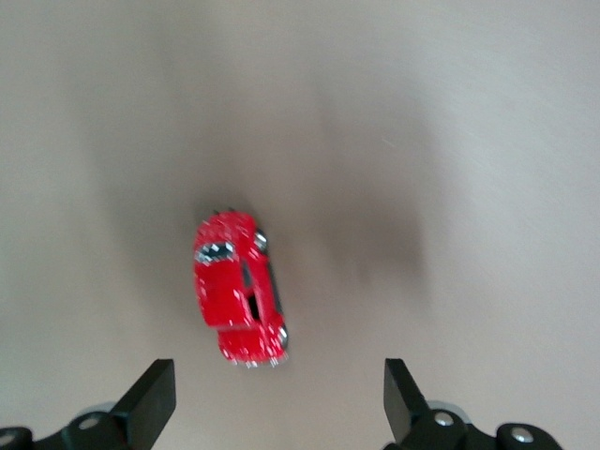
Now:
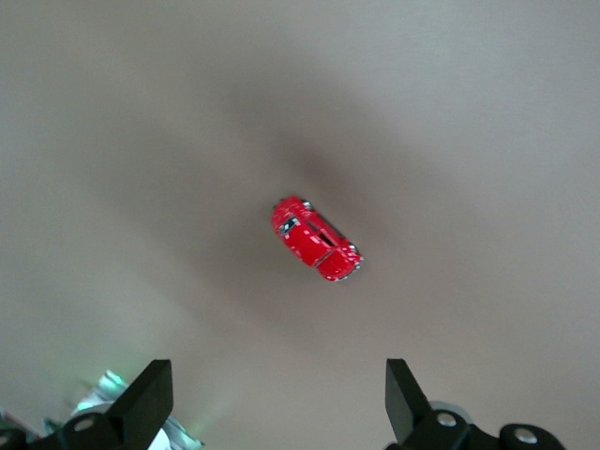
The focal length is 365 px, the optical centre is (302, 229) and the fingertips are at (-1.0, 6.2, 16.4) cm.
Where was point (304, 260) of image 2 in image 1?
[204, 308]
